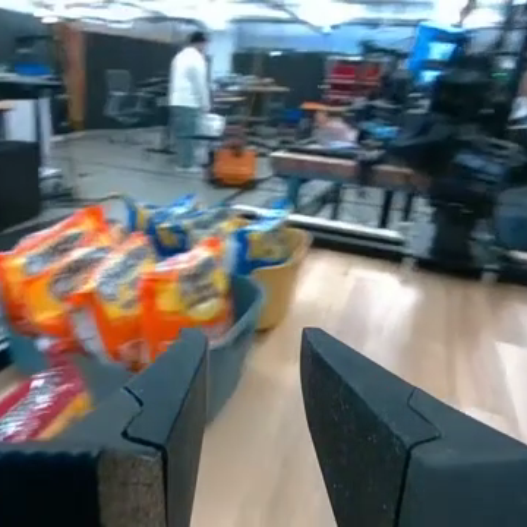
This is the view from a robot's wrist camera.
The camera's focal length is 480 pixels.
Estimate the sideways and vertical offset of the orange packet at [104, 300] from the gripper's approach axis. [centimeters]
8.9 cm to the left and 7.9 cm down.

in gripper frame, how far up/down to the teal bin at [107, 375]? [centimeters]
13.2 cm down.

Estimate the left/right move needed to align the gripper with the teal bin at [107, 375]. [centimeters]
8.9 cm to the left.

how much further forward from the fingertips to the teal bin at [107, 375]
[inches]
7.7 in.

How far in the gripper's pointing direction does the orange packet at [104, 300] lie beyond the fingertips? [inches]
8.1 in.

